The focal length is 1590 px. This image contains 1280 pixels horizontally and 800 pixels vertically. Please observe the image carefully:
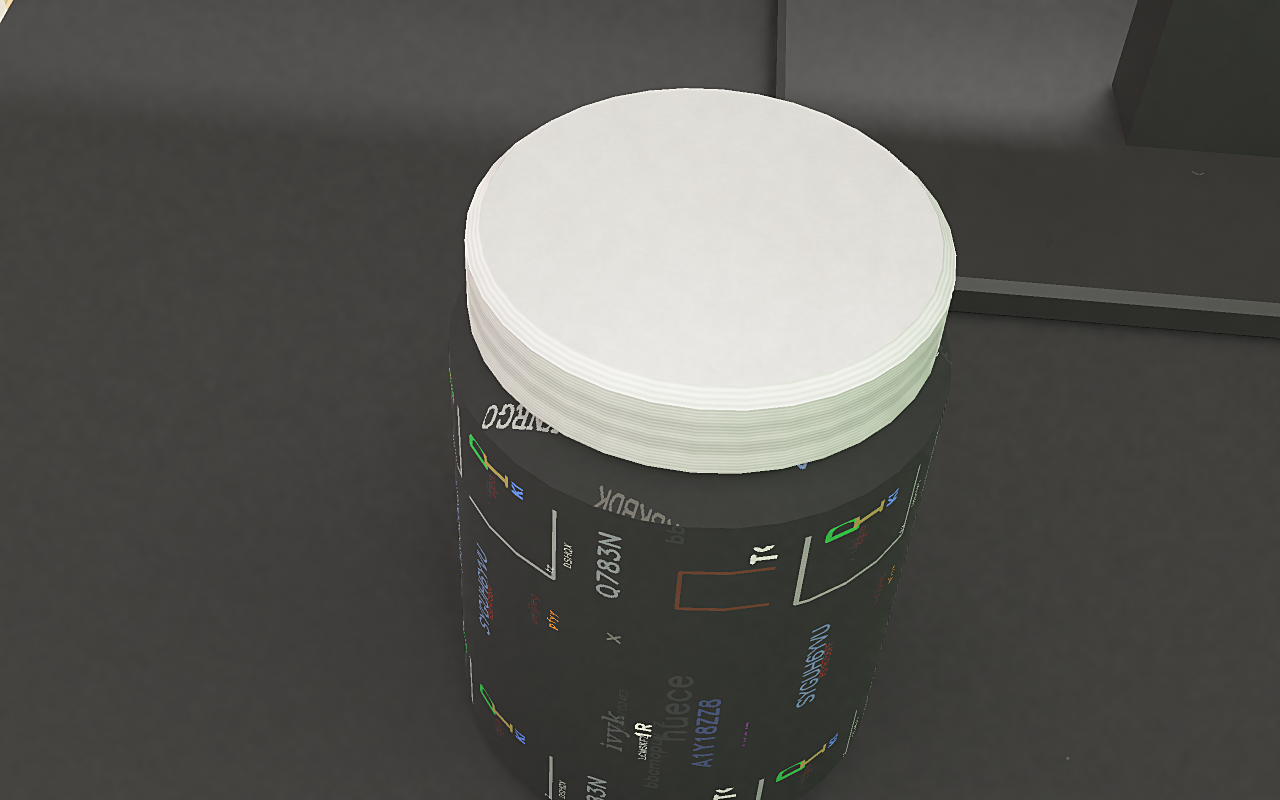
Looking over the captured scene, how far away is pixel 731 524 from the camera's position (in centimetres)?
19.6

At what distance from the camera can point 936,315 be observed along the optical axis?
0.197 metres

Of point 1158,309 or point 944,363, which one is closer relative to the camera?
point 944,363

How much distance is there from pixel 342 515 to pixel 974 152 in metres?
0.171

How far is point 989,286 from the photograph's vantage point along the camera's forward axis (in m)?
0.339

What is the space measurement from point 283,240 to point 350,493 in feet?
0.252

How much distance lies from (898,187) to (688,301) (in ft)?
0.122

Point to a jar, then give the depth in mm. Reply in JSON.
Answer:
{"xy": [690, 440], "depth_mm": 188}

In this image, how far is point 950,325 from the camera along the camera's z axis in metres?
0.343

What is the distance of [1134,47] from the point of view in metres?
0.375

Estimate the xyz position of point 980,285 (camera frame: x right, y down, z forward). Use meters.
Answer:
(0.072, -0.024, 0.339)

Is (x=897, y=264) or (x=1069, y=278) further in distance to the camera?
(x=1069, y=278)

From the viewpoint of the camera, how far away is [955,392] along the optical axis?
0.329 meters

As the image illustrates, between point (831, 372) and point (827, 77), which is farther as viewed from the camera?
point (827, 77)

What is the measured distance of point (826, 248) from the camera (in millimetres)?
203

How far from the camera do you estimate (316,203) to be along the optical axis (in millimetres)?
362

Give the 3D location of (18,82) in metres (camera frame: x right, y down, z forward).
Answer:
(-0.152, -0.077, 0.389)

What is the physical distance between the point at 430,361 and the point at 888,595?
12.9cm
